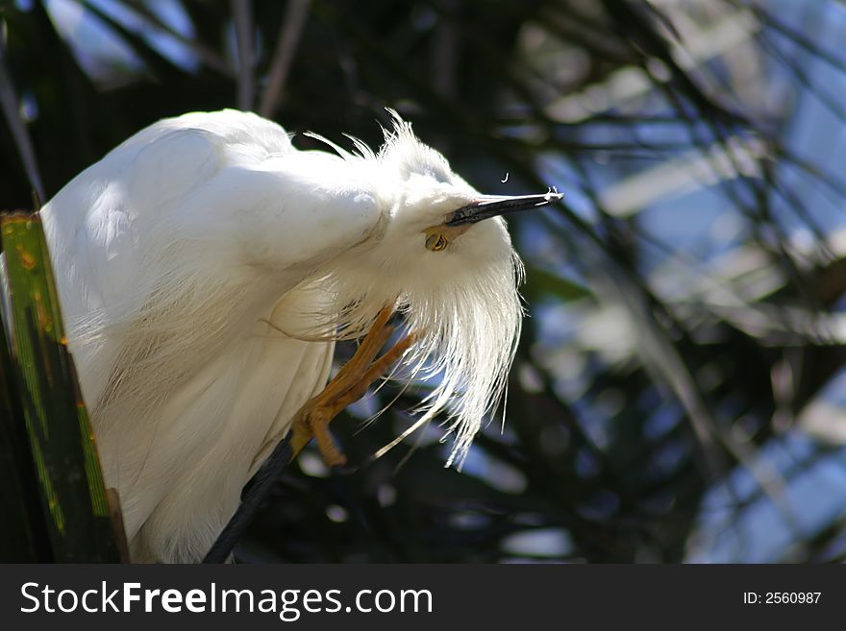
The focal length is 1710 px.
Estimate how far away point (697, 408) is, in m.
0.933
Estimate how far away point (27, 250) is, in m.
0.650
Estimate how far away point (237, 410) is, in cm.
97.1
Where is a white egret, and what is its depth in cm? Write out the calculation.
Location: (267, 303)
Edge pixels: (79, 368), (556, 195)
Size in the image = √((556 - 79)² + (368 - 195)²) = 507 px
Physical size ≈ 27.0 cm
Distance = focal length × physical size / size in the image = 1710 × 27.0 / 507 = 91.1 cm
